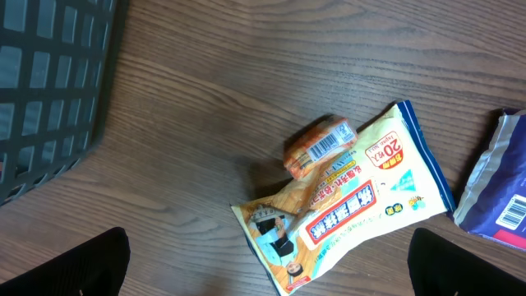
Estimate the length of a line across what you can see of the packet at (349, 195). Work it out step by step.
True size: about 22.0 cm
Edge pixels: (249, 247), (431, 153)
Size in pixels = sqrt((431 - 249)^2 + (247 - 153)^2) = 205 px
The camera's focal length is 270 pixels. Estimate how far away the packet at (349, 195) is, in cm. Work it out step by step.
Distance = focal length * true size / size in pixels = 270 * 22.0 / 205 = 29.0 cm
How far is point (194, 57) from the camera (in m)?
0.297
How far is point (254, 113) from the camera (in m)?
0.304
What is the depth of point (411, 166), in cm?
28.1
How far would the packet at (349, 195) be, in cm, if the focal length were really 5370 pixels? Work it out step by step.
Distance = focal length * true size / size in pixels = 5370 * 22.0 / 205 = 576.3 cm
